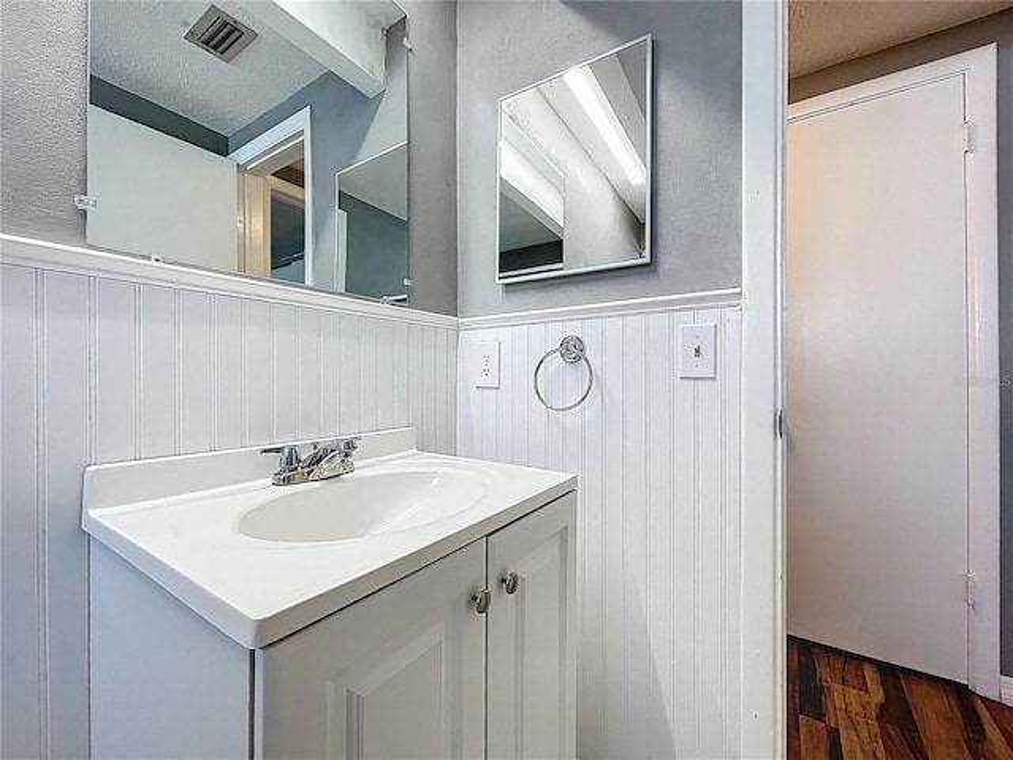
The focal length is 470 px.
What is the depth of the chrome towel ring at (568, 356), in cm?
113.3
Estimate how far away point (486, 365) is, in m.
1.294
